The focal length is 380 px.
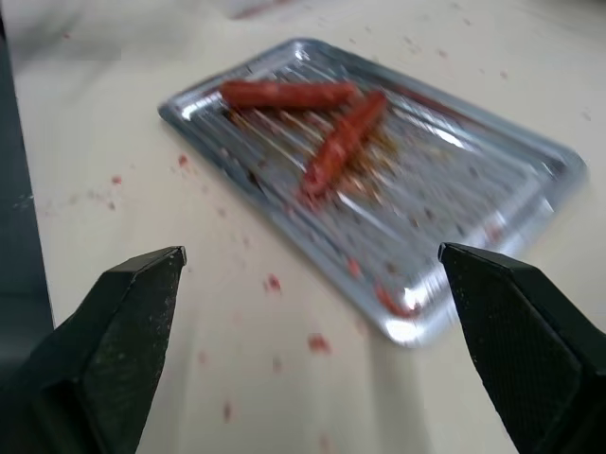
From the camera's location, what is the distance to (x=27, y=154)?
0.255m

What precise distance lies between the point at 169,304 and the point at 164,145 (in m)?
0.188

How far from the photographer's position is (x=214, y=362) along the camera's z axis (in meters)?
0.156

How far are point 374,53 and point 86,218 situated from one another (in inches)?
9.77

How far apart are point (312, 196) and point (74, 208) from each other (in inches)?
5.51

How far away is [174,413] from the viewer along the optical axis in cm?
14.4

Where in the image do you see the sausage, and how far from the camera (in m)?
[343,141], 0.210 m

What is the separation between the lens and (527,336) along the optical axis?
0.066 meters

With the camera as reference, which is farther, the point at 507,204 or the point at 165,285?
the point at 507,204

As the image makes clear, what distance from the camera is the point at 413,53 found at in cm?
30.0

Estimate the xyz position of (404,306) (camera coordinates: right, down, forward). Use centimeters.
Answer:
(4.7, 3.6, 16.4)

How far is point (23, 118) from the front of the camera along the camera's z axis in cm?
28.4

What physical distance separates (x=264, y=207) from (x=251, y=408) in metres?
0.101

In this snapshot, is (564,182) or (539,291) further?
(564,182)

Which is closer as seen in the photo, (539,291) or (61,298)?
(539,291)

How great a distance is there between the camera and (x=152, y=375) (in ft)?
0.261

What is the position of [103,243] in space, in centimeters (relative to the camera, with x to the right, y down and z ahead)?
(-10.4, 0.9, 19.8)

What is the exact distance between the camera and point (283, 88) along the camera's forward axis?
24.5 cm
